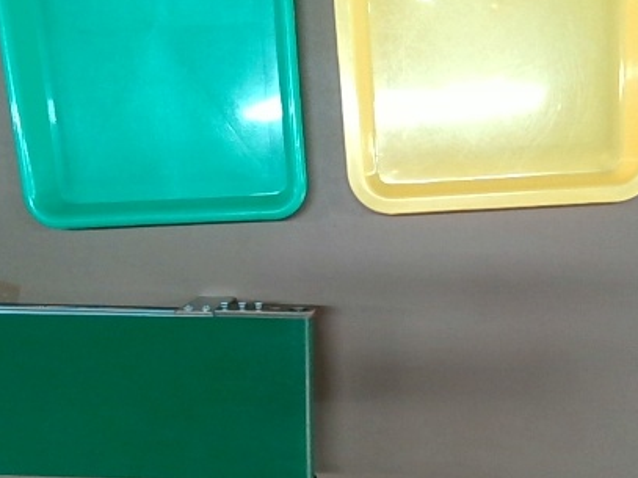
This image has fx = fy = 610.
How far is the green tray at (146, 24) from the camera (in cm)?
52.9
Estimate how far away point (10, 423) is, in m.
0.521
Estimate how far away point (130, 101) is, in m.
0.537
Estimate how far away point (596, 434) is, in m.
0.580
